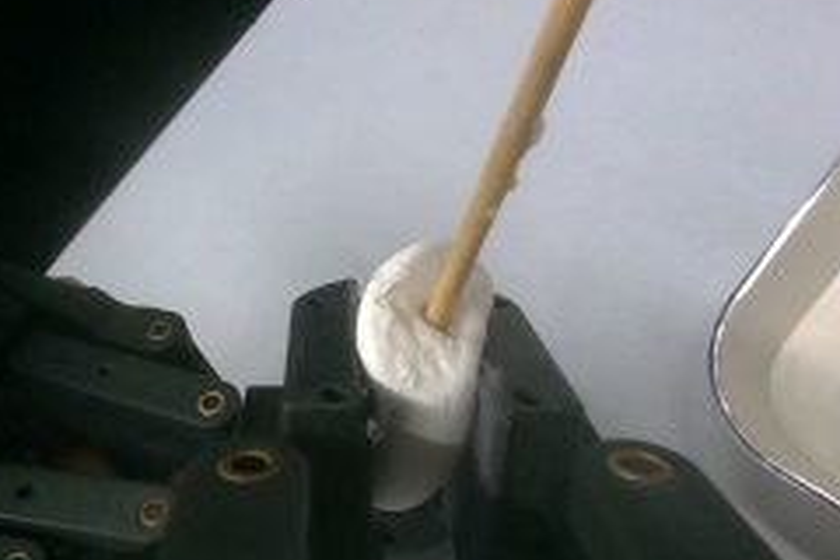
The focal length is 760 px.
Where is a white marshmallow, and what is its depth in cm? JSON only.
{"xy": [421, 362], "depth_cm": 9.0}
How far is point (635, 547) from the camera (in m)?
0.061
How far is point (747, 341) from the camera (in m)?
0.174
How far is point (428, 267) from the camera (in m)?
0.098
